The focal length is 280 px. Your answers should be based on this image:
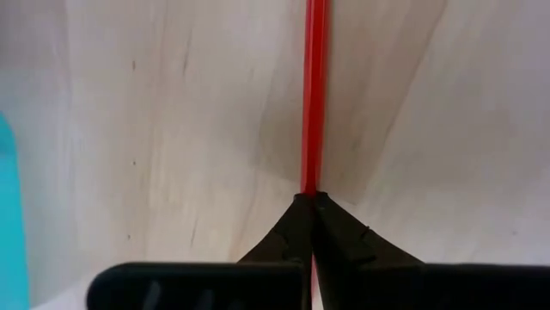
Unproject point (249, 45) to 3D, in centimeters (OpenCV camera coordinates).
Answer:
(-1.0, -4.0, 10.0)

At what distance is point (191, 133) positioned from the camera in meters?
0.119

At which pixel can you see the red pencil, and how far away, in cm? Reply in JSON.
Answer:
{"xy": [314, 95], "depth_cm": 9.7}

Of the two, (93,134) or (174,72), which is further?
(93,134)

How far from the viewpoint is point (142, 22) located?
107 mm

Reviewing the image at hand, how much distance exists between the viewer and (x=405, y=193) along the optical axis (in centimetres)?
10.4

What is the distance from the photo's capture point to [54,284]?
19.0 centimetres

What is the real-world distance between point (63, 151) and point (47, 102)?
1.00 inches

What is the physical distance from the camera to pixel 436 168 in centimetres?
9.8

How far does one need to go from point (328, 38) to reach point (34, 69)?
0.446 feet

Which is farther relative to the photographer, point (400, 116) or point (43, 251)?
point (43, 251)

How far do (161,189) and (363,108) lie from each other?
100 mm

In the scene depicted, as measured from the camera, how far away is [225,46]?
0.336 ft

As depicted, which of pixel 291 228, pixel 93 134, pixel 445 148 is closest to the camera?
pixel 291 228

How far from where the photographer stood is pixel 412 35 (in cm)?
8.6

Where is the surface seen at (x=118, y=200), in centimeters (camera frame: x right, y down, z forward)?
(-8.3, 2.2, 14.5)

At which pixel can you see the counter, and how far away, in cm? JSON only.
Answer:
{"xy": [172, 129], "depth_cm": 12.1}

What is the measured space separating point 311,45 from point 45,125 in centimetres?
13.9

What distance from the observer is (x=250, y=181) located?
120 millimetres
